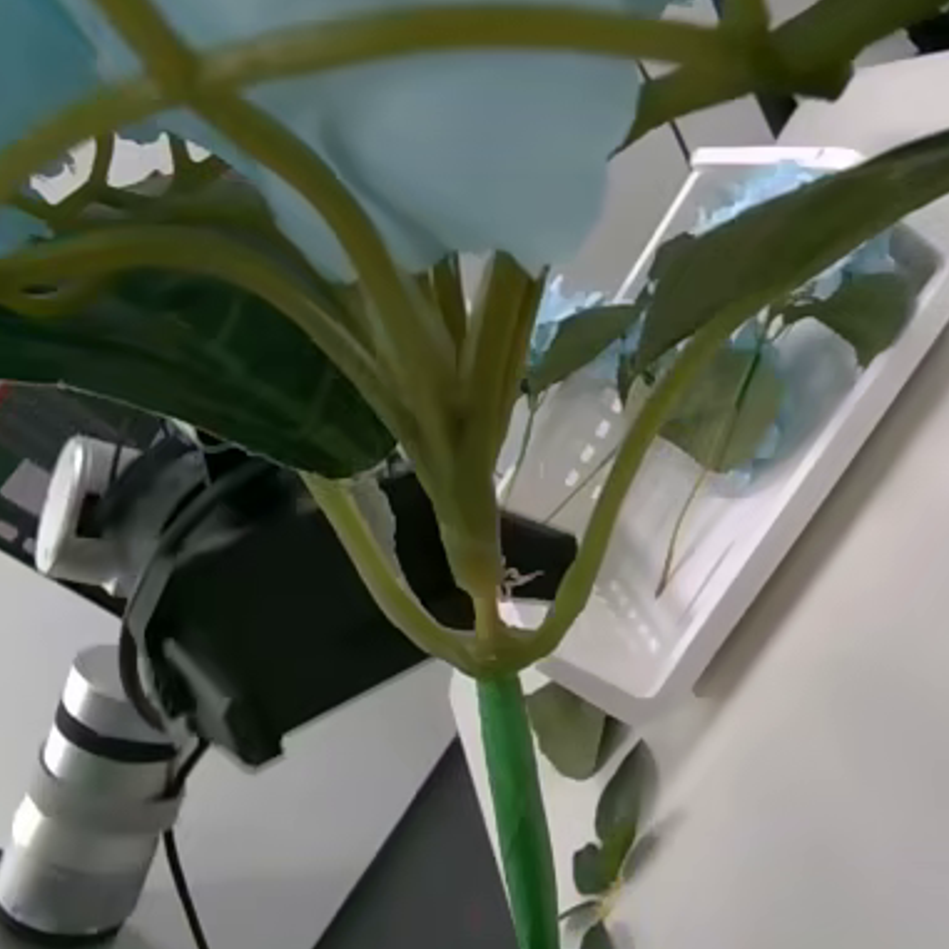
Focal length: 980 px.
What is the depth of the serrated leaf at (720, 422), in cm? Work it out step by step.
True size ≈ 9.0 cm
Edge pixels: (696, 459), (765, 358)
Size in the image = √((765 − 696)² + (459 − 358)²) = 122 px
Distance from the camera = focal length × true size ÷ size in the image = 980 × 9.0 ÷ 122 = 72.3 cm
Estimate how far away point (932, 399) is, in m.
0.583
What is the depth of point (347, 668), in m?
0.298
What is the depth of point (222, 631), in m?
0.289
